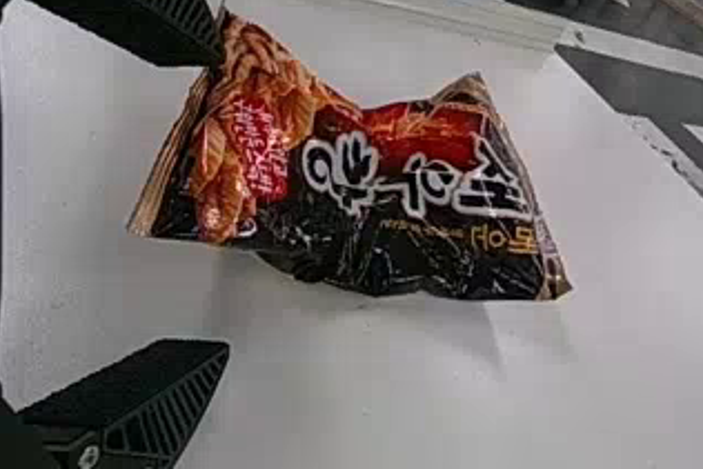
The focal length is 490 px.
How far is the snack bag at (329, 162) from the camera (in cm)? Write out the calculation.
Actual size ≈ 17.5 cm
Edges: (177, 124), (540, 215)
Size in pixels = sqrt((540 - 177)^2 + (215 - 124)^2) = 374 px
Depth = focal length * actual size / size in pixels = 490 * 17.5 / 374 = 22.9 cm
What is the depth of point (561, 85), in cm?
55.6
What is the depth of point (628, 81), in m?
3.282
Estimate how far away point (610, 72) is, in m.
3.274
